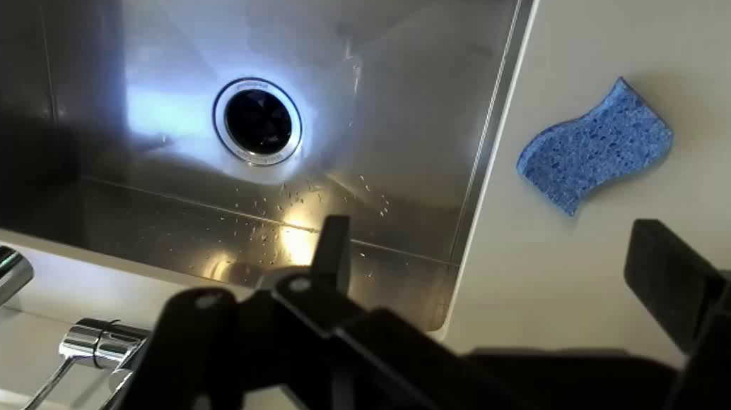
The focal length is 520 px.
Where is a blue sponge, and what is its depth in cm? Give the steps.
Position in the image: (599, 147)
Edge pixels: (539, 188), (651, 110)
Size in the image = sqrt((651 - 539)^2 + (188 - 110)^2) = 136 px
Actual size ≈ 10.6 cm
Distance = focal length * actual size / size in the image = 520 * 10.6 / 136 = 40.5 cm
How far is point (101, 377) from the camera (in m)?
0.550
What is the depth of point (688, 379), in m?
0.079
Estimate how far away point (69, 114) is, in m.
0.702
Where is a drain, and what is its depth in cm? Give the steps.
Position in the image: (256, 113)
Edge pixels: (214, 121), (300, 121)
Size in the image = 300 - 214 = 86 px
Actual size ≈ 11.6 cm
Distance = focal length * actual size / size in the image = 520 * 11.6 / 86 = 70.1 cm
